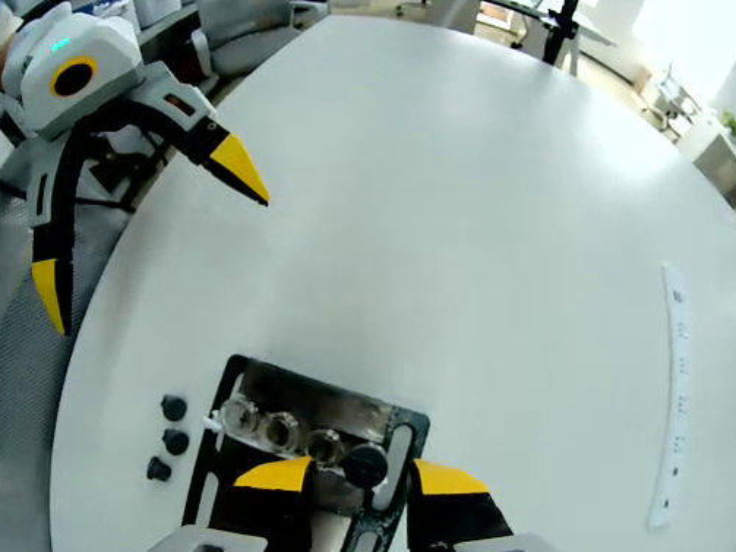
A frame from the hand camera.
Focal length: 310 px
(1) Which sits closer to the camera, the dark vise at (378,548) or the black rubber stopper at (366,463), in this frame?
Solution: It's the black rubber stopper.
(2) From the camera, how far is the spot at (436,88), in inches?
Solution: Approximately 13.2 in.
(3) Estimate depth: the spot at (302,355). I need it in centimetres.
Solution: Approximately 19.4 cm.
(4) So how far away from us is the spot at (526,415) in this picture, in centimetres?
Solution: Approximately 17.9 cm.
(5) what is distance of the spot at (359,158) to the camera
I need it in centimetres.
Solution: Around 26.9 cm.
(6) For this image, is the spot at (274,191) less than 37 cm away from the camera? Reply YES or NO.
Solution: YES
